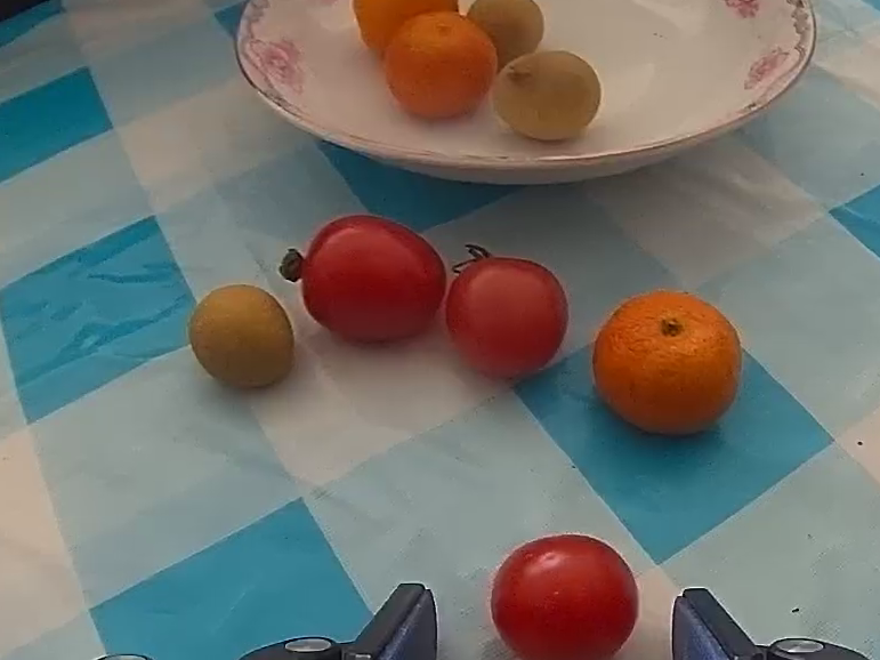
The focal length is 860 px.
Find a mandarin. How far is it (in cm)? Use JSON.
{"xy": [665, 353], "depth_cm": 18.1}
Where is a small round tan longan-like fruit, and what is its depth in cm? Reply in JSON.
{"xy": [546, 95], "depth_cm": 22.3}
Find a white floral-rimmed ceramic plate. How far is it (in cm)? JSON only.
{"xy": [691, 23], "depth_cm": 27.7}
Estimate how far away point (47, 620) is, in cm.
16.0
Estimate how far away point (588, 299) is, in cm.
21.9
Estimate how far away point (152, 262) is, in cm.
22.1
